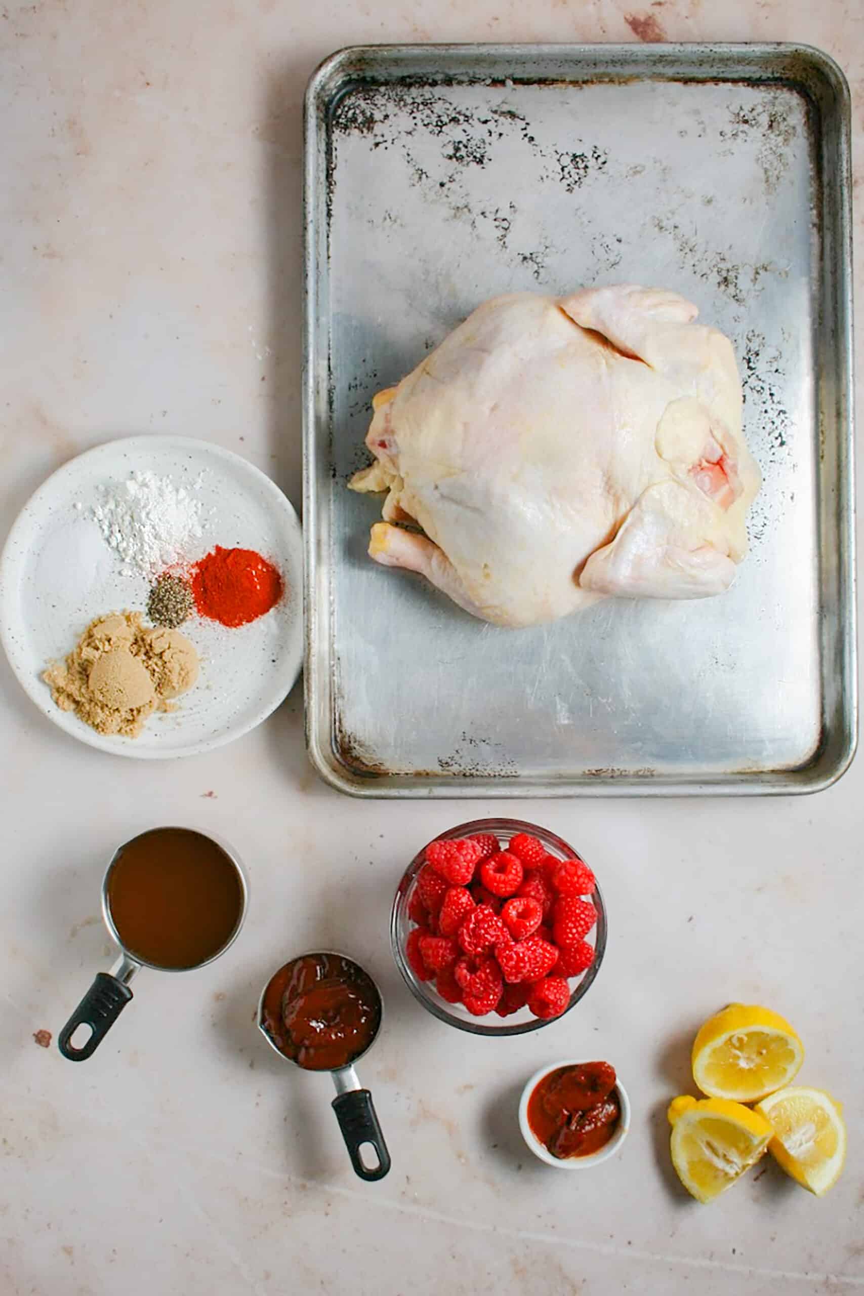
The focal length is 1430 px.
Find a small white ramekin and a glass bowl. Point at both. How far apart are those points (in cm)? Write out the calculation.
Small white ramekin: at (571, 1159), depth ≈ 88.7 cm
Glass bowl: at (457, 1008), depth ≈ 87.7 cm
Offset across the image ≈ 11.9 cm
Depth offset = 88.7 - 87.7 = 1.0 cm
Distance = √(offset across the image² + depth offset²) = √(11.9² + 1.0²) = 11.9 cm
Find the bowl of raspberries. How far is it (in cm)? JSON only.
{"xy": [499, 926], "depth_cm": 78.3}
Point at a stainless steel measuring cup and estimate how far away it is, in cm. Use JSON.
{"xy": [130, 963], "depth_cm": 87.6}
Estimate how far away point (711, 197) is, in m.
0.895
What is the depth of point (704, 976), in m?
0.918
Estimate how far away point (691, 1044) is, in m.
0.916
